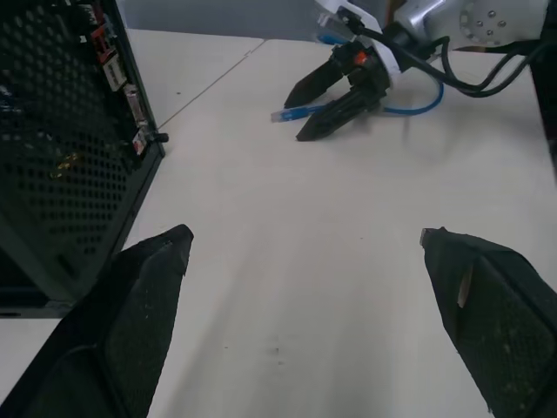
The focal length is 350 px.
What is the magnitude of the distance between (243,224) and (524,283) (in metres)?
0.224

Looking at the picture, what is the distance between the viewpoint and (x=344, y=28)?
322mm

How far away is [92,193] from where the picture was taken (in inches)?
9.12

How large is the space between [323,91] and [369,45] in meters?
0.080

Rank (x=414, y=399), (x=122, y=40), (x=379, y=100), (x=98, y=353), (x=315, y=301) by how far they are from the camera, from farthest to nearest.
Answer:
(x=379, y=100) → (x=122, y=40) → (x=315, y=301) → (x=414, y=399) → (x=98, y=353)

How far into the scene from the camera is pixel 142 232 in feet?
0.910

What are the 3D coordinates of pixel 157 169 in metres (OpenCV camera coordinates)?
(-0.119, -0.043, 0.339)

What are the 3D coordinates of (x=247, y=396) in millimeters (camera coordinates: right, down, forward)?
(-16, 97, 181)

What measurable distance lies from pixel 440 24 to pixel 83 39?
289 millimetres

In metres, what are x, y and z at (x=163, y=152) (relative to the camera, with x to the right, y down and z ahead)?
(-0.118, -0.062, 0.351)

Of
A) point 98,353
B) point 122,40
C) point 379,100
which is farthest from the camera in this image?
point 379,100

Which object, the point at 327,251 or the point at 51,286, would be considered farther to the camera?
the point at 327,251

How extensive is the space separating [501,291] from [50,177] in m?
0.214

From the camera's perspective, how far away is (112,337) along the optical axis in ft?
0.190

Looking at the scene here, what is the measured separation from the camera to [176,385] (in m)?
0.186

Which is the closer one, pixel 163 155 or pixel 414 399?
pixel 414 399

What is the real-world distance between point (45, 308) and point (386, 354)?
0.211m

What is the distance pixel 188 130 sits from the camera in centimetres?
38.6

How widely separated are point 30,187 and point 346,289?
191 millimetres

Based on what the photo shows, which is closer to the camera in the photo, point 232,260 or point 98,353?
point 98,353

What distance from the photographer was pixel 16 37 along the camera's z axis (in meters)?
0.171

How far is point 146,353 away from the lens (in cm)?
7.1

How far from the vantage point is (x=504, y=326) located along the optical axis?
65mm
